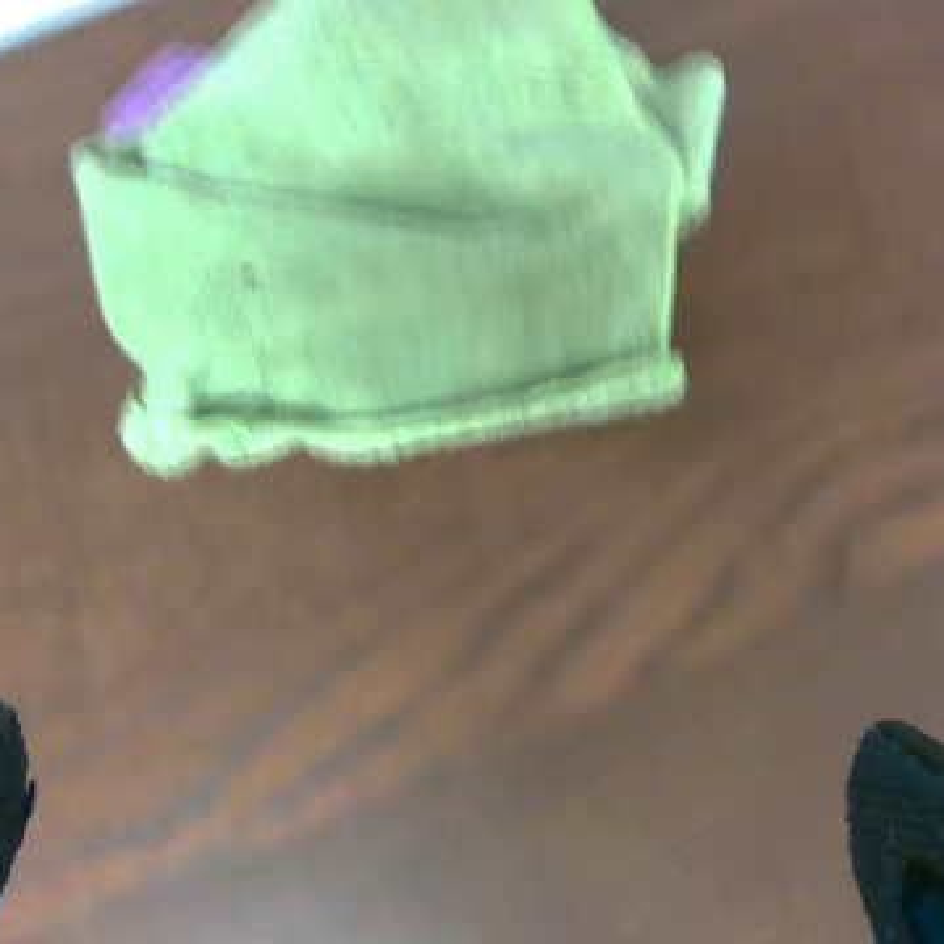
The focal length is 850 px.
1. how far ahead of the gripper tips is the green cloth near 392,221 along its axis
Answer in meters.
0.191 m more.
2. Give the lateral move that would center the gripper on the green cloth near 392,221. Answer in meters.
Should be 0.014 m left.
